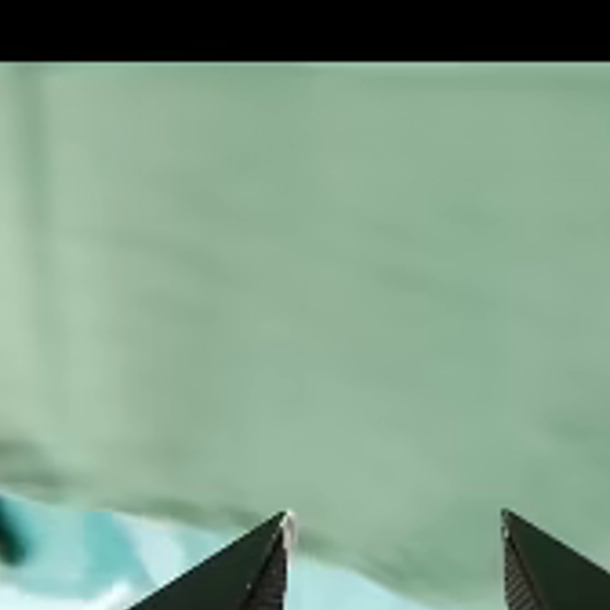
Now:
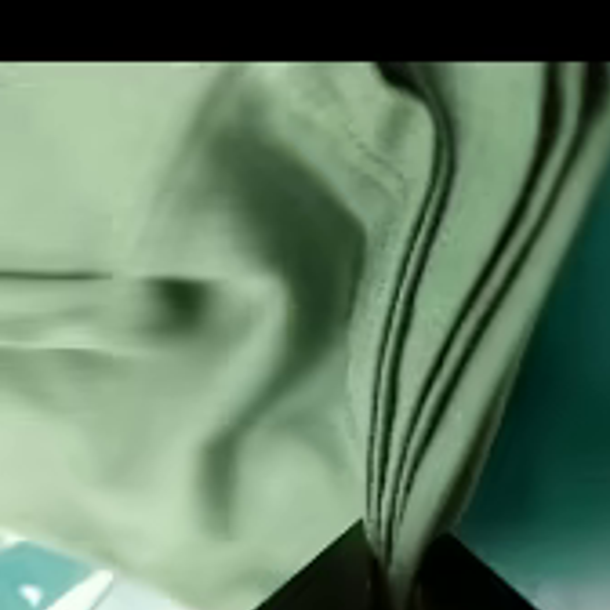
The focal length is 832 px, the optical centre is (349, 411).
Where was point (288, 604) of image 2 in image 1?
on the gripper
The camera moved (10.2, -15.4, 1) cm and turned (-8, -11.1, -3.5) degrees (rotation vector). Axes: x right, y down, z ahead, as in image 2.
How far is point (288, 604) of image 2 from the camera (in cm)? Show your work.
Match in image 1: it moves with the camera, so can't triangulate
Depth by eye ≈ 12.3 cm
